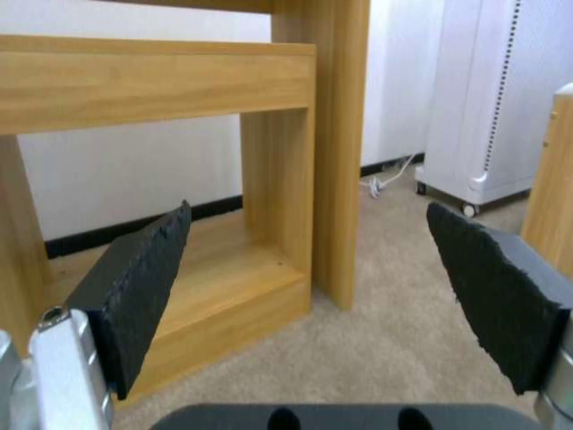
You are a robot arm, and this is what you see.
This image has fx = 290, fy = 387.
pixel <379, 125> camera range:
161.9 cm
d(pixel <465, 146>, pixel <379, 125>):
54.9 cm
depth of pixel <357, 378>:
57.5 cm
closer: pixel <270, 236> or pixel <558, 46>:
Pixel <270, 236>
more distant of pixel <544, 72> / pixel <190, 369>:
Pixel <544, 72>
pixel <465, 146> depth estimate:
113.1 cm
